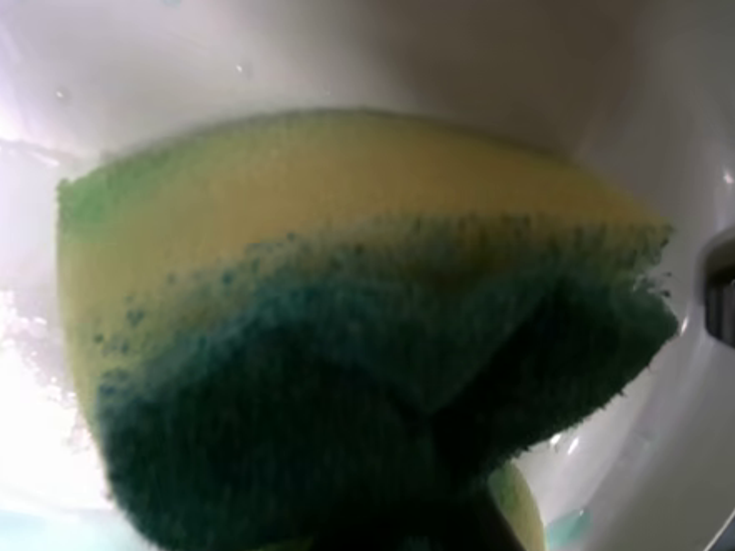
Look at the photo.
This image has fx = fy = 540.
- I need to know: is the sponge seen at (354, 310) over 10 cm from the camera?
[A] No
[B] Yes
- A
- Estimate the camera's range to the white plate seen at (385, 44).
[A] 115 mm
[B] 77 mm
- B
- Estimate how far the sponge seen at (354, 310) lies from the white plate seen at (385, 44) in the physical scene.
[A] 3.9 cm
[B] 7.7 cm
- A
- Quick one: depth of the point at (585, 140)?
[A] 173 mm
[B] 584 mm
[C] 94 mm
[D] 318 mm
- C
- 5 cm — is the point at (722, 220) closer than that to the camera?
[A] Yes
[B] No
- B
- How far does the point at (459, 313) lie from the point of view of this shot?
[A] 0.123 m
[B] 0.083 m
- B
